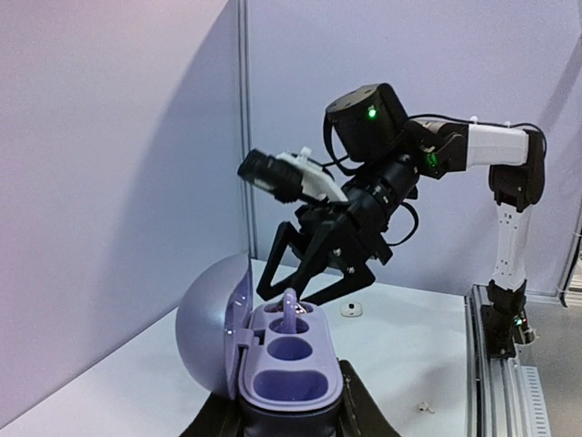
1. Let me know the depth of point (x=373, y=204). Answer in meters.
0.274 meters.
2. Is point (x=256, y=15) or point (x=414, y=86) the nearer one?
Point (x=414, y=86).
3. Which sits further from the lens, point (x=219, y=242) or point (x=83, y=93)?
Point (x=219, y=242).
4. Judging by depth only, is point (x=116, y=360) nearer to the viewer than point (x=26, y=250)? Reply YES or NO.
NO.
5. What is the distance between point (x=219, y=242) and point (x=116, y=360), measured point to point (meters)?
0.466 meters.
